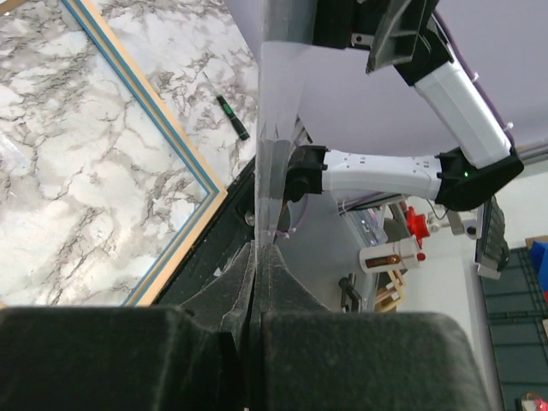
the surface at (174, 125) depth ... 51 centimetres.
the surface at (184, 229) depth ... 49 centimetres.
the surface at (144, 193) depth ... 46 centimetres.
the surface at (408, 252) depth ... 92 centimetres.
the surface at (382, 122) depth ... 82 centimetres.
